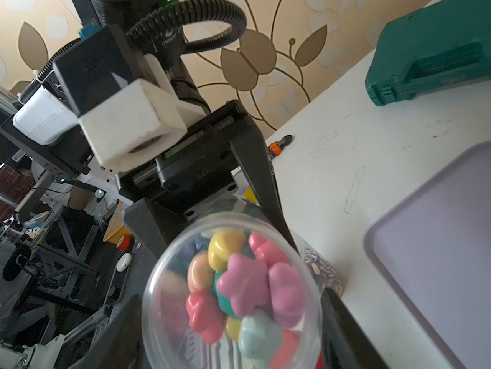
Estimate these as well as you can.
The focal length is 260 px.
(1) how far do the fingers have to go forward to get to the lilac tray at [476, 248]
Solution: 158 millimeters.
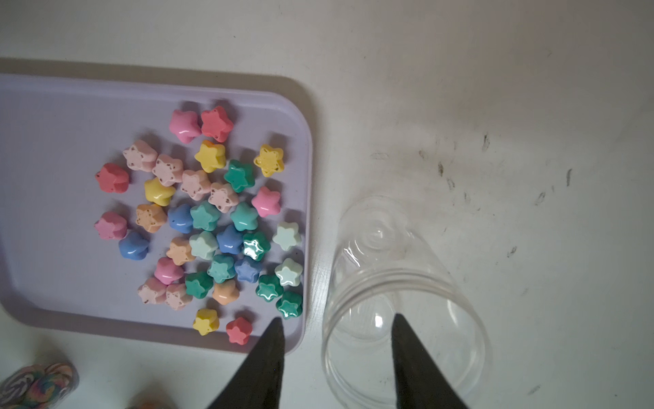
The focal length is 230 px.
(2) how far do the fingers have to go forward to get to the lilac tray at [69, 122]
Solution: 138 millimeters.
